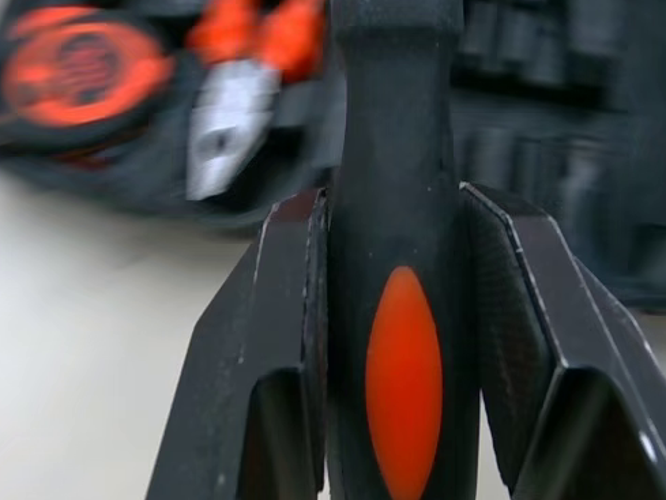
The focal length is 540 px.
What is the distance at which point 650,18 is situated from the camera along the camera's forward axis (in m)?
0.211

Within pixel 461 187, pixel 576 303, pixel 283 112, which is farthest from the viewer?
pixel 283 112

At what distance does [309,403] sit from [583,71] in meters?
0.199

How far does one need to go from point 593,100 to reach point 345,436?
0.596 feet

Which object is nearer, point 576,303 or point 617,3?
point 576,303

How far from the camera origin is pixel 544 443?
62mm

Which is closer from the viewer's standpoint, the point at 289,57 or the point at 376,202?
the point at 376,202

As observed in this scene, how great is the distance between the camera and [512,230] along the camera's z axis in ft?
0.227

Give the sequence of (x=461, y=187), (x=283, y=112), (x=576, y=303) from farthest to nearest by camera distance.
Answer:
(x=283, y=112) > (x=461, y=187) > (x=576, y=303)

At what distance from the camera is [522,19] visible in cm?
21.6

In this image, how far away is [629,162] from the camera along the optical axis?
7.55 inches

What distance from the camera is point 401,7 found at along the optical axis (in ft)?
0.267

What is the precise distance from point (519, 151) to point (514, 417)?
0.151 meters

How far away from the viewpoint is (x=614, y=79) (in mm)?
203

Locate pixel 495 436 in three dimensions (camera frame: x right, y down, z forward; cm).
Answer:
(2.2, 2.5, 7.2)

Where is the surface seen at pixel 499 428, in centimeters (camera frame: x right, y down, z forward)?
(2.2, 2.3, 7.0)

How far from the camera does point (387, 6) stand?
8.2 centimetres

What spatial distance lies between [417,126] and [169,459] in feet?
0.181

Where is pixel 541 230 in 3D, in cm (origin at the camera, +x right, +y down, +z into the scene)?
(2.7, -0.3, 6.9)

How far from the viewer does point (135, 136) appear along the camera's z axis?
7.76 inches

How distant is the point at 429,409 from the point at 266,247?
0.101ft

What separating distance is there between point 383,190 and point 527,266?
0.024 m

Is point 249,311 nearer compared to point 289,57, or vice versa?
point 249,311
